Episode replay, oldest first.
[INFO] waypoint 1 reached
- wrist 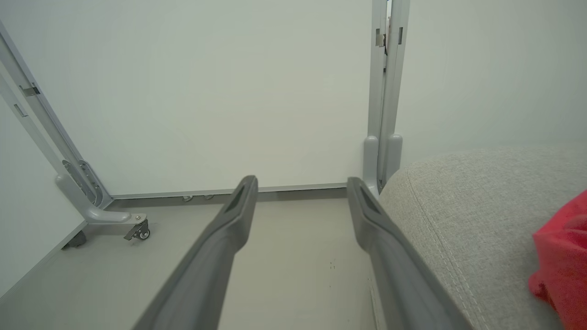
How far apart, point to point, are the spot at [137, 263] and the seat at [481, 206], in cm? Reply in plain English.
~81.3 centimeters

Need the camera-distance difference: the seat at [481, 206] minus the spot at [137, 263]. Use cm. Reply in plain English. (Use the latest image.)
-42.8 centimeters.

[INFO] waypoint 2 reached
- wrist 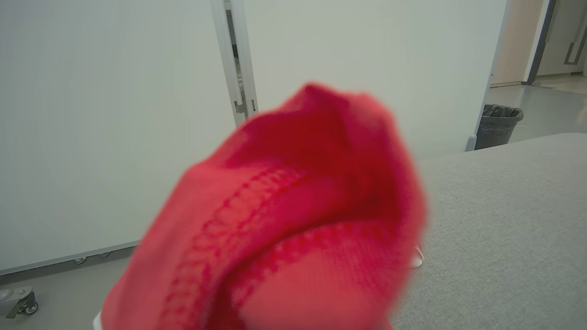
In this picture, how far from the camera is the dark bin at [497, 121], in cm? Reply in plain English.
Somewhere near 101.5 centimeters.

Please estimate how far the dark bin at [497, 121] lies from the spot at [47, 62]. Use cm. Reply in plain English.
I'd say 163.8 centimeters.

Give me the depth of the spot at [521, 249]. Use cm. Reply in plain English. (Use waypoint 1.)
Maybe 17.6 centimeters.

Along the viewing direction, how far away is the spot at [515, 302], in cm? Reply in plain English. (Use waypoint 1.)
It's about 15.1 centimeters away.

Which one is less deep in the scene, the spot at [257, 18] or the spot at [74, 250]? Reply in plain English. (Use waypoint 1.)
I'd say the spot at [257, 18].

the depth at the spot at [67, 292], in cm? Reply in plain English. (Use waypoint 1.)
Close to 59.6 centimeters.

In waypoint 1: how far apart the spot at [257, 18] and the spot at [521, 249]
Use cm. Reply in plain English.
Just about 59.1 centimeters.

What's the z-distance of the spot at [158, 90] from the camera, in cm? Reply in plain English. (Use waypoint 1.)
Roughly 61.6 centimeters.

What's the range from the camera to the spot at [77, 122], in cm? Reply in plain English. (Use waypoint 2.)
It's roughly 59.9 centimeters from the lens.

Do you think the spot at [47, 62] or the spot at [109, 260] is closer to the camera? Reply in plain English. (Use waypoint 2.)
The spot at [47, 62] is nearer the lens.

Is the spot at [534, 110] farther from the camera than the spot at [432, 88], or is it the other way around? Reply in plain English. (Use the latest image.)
The spot at [534, 110].

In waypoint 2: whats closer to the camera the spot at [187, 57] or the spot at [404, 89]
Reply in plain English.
Going with the spot at [187, 57].

